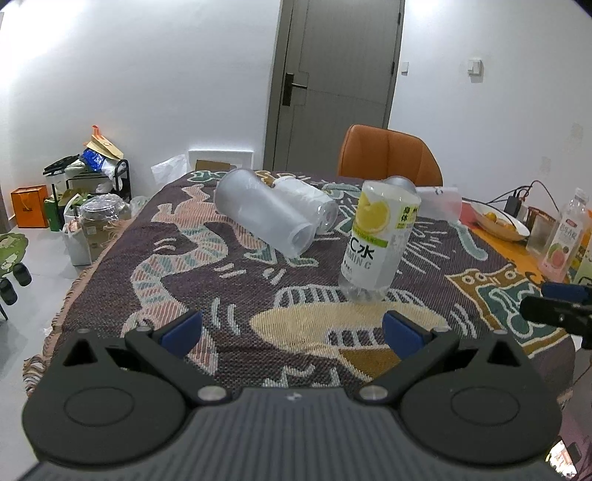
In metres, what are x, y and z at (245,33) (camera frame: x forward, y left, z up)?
(1.343, 0.303, 1.360)

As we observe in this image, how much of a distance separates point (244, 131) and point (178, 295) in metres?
1.657

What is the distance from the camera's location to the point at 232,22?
4.204ft

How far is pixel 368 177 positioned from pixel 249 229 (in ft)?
2.308

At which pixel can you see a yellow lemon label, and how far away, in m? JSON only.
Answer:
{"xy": [377, 240], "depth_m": 0.253}

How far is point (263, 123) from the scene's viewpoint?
1685 millimetres

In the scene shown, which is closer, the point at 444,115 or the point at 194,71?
the point at 444,115

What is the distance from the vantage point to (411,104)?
58.36 inches

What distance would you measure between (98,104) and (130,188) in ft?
2.233

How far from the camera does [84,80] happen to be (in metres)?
1.220

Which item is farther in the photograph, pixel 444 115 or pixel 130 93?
pixel 130 93

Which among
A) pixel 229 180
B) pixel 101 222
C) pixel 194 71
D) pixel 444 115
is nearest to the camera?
pixel 229 180

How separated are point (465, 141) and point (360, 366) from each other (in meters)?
1.309

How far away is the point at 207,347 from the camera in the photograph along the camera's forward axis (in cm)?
21.9

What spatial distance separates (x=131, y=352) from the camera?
77mm

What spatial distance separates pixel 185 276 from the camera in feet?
0.975

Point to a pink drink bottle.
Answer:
(562,240)

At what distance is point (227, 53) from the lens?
4.575ft

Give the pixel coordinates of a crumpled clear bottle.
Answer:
(307, 201)

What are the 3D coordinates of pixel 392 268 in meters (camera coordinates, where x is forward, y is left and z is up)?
(0.271, -0.102, -0.022)
